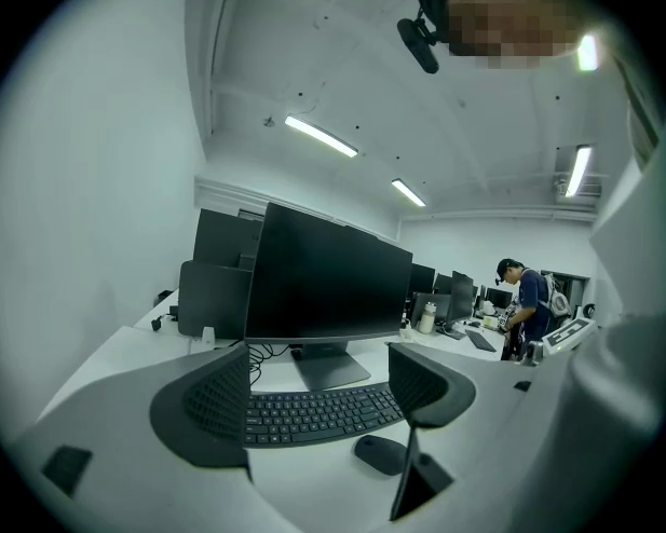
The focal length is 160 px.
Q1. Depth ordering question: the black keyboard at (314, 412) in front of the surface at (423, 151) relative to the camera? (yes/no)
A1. yes

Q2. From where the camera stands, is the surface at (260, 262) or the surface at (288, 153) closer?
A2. the surface at (260, 262)

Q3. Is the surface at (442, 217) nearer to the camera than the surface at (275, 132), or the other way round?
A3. the surface at (275, 132)

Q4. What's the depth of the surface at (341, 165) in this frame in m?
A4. approximately 3.30 m

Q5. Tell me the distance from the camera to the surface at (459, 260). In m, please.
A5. approximately 3.35 m

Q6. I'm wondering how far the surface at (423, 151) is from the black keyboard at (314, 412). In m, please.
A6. approximately 3.70 m

